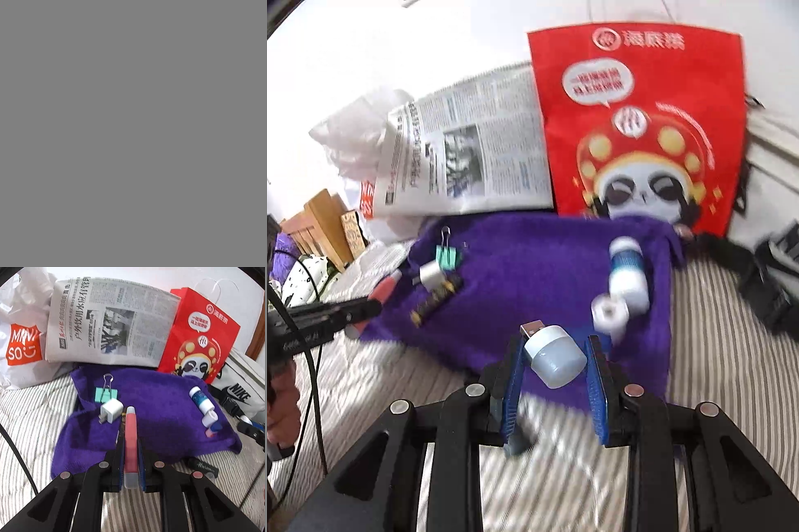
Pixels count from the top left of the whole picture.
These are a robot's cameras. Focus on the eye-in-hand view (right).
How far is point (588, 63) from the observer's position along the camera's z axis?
19.5 centimetres

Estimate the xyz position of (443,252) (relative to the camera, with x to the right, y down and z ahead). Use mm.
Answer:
(-124, -19, 336)

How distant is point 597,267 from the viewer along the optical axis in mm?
279

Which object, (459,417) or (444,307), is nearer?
(459,417)

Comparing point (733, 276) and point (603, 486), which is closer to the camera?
point (603, 486)

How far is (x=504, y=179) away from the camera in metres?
0.327

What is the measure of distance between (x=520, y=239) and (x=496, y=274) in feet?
0.208

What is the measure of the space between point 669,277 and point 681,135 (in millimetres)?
149

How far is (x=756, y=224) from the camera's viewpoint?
19.6cm

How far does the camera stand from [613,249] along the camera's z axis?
253mm

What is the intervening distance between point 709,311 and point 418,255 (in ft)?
1.201

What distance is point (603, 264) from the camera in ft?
0.915

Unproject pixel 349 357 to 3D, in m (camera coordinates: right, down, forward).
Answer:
(-0.245, 0.115, 0.252)

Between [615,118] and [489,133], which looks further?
[489,133]

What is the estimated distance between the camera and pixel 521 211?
1.138 ft

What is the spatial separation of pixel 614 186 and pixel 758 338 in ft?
0.752

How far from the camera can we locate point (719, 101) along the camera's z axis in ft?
0.522

